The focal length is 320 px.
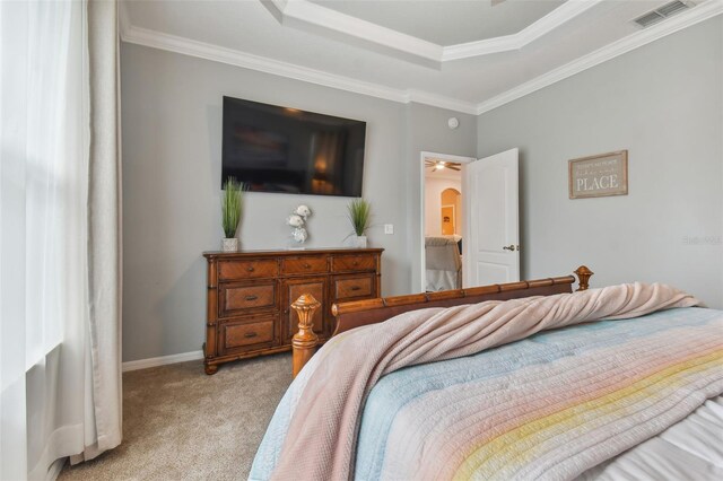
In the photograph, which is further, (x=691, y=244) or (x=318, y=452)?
(x=691, y=244)

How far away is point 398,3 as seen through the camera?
254 centimetres

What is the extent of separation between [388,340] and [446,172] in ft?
25.5

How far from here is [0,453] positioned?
0.88m

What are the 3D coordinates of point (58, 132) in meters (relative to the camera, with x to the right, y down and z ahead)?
(-1.34, -0.48, 1.42)

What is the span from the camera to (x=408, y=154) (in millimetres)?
3748

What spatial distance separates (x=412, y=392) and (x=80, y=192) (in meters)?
1.71

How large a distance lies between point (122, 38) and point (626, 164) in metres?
4.30

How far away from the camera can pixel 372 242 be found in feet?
11.8

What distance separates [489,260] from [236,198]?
2829 mm

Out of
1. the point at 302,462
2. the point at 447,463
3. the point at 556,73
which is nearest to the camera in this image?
the point at 447,463

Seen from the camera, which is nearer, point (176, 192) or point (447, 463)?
point (447, 463)

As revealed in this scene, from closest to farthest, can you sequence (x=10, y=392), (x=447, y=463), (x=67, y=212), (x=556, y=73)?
(x=447, y=463), (x=10, y=392), (x=67, y=212), (x=556, y=73)

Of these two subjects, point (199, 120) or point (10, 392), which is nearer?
point (10, 392)

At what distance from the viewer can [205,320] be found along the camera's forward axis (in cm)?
287

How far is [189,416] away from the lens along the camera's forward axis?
1.95 meters

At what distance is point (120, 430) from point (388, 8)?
10.8 ft

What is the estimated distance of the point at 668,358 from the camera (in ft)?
3.41

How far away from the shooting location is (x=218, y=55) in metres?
2.89

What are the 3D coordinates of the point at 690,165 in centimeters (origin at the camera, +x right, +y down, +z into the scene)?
(247, -56, 242)

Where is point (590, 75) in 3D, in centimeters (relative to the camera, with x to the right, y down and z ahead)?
(214, -155, 303)

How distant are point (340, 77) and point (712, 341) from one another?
338 centimetres

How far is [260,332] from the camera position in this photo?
2.62 meters
